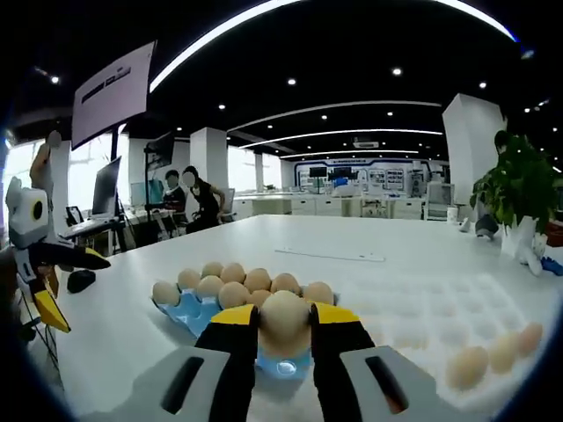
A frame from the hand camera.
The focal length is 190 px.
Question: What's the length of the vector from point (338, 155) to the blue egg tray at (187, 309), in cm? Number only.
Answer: 674.4

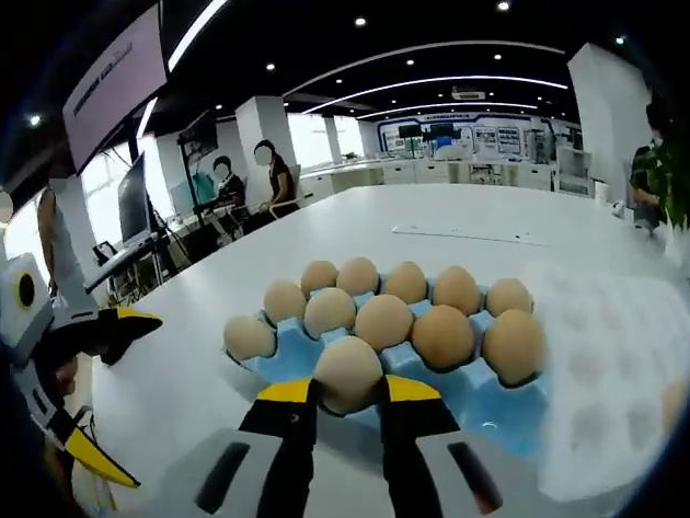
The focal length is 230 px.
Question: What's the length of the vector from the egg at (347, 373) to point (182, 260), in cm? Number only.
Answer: 281.8

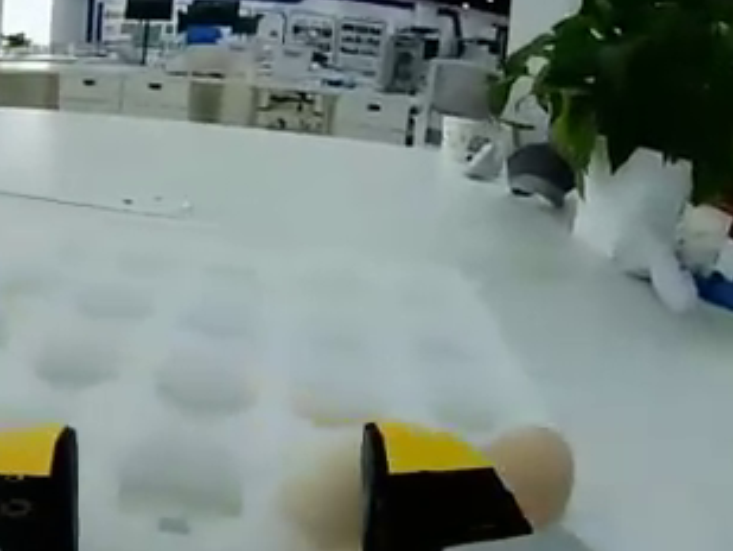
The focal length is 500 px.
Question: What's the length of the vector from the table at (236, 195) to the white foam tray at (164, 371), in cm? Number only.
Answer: 38.5

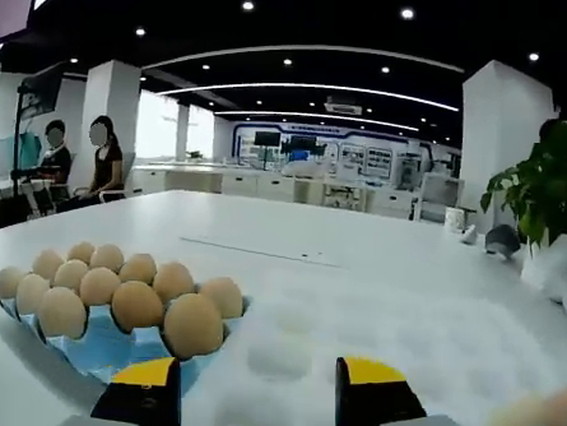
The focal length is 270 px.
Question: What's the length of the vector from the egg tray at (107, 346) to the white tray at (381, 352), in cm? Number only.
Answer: 20.1

